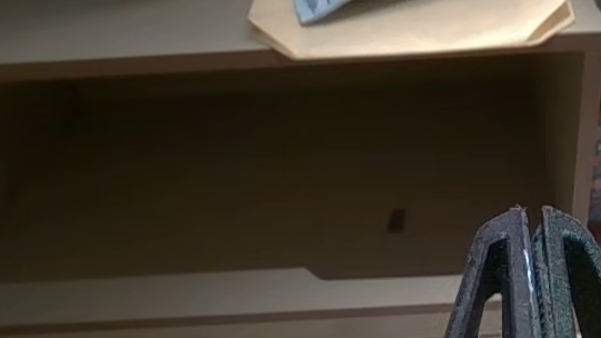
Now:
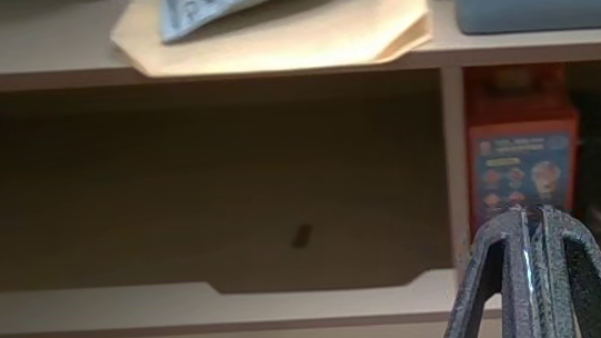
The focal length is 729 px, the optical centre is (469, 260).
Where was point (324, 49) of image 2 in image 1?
[471, 31]
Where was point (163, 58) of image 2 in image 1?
[304, 40]
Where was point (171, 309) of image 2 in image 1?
[273, 295]
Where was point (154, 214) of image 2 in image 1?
[243, 198]
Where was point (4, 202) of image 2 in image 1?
[88, 187]
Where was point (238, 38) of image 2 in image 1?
[375, 19]
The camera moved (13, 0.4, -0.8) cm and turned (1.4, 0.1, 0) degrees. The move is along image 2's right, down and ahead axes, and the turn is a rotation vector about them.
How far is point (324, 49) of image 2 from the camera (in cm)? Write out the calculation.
In image 1: (471, 31)
Lens distortion: small
With the camera's turn undone = (471, 31) rotated by (-1.4, -0.1, 0) degrees = (470, 50)
Shift in x = 470 - 324 = 146 px
Pixels from centre = 470 - 469 = 1 px
Depth = (focal length · move right - pixels from centre · move ahead) / shift = (729 · 13 - 1 · (-0.8)) / 146 = (9477 - (-0.8)) / 146 = 9477.8 / 146 = 64.9 cm
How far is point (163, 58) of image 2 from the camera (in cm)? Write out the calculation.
In image 1: (304, 40)
Lens distortion: small
With the camera's turn undone = (304, 40) rotated by (-1.4, -0.1, 0) degrees = (304, 59)
Shift in x = 304 - 163 = 141 px
Pixels from centre = 304 - 469 = -165 px
Depth = (focal length · move right - pixels from centre · move ahead) / shift = (729 · 13 - (-165) · (-0.8)) / 141 = (9477 - 132) / 141 = 9345 / 141 = 66.3 cm
